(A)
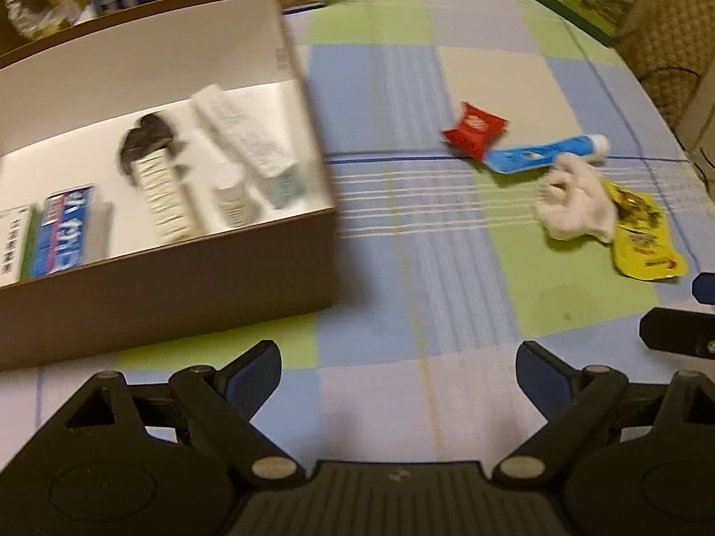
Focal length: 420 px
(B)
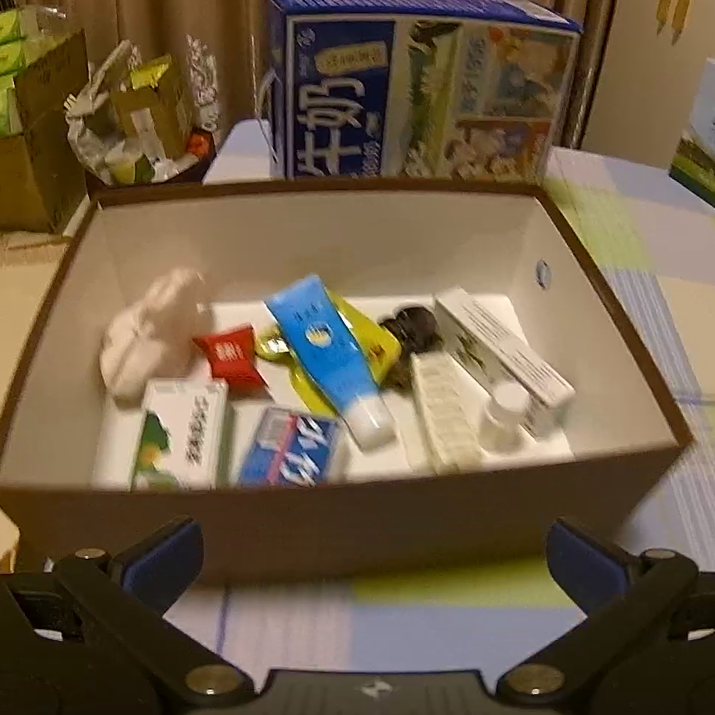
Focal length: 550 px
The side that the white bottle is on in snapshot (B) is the right.
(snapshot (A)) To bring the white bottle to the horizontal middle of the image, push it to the right.
